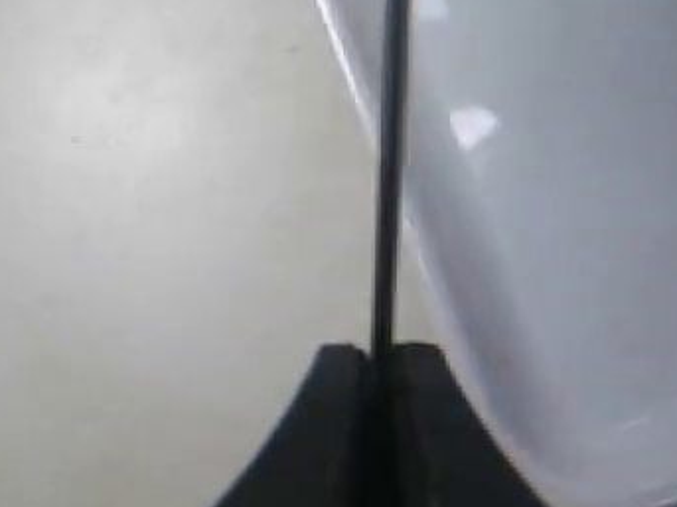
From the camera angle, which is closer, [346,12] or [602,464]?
[602,464]

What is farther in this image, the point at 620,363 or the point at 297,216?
the point at 297,216

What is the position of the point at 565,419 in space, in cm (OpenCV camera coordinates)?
(5.2, 3.8, 22.8)

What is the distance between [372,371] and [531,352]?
5.19 inches

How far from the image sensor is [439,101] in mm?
250

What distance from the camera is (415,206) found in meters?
0.249

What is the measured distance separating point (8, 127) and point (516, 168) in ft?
0.589

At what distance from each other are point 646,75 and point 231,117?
0.120 metres

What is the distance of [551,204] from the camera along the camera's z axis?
23.3cm

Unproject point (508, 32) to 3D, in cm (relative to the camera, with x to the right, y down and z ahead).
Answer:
(4.3, -5.6, 24.1)

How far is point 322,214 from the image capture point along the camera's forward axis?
26.6cm

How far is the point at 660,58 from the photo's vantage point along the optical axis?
22.2cm

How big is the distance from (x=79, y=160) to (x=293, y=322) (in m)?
0.095

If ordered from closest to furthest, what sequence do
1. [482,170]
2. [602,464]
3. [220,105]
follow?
[602,464]
[482,170]
[220,105]

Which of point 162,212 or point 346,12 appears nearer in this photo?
point 346,12

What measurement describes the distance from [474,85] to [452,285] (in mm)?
51

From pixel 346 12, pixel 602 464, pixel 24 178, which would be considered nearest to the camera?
pixel 602 464

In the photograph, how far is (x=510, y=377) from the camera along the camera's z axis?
234mm

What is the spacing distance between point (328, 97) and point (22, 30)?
0.125 m

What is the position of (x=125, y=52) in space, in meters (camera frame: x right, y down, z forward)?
(-0.067, -0.064, 0.306)

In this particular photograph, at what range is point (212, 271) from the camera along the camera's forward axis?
0.283 metres

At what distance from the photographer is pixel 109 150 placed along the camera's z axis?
30.6 cm

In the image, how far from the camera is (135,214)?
299 mm
